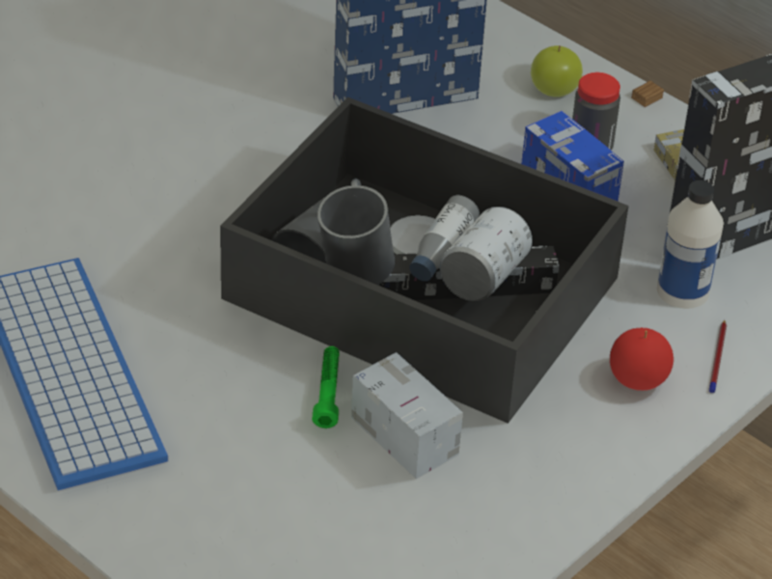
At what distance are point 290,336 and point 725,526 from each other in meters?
0.957

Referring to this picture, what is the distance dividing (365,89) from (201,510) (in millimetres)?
737

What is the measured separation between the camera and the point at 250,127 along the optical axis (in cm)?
290.4

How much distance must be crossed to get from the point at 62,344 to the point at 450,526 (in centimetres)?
52.5

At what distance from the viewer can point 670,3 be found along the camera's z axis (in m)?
3.070

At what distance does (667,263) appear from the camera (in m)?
2.647

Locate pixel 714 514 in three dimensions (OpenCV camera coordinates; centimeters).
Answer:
(50.1, 34.4, 327.9)

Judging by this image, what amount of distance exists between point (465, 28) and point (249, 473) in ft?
2.481

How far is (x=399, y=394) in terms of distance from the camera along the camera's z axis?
8.019ft

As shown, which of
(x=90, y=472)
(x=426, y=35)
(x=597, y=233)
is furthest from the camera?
(x=426, y=35)

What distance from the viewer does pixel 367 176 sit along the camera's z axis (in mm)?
2820

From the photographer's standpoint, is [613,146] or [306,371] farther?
[613,146]

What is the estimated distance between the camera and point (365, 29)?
2.825 meters

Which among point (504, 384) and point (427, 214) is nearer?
point (504, 384)

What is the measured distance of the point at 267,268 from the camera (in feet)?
8.441

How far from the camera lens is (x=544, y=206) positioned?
268.8 centimetres

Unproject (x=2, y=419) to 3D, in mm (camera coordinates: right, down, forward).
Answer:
(-444, 150, 2487)
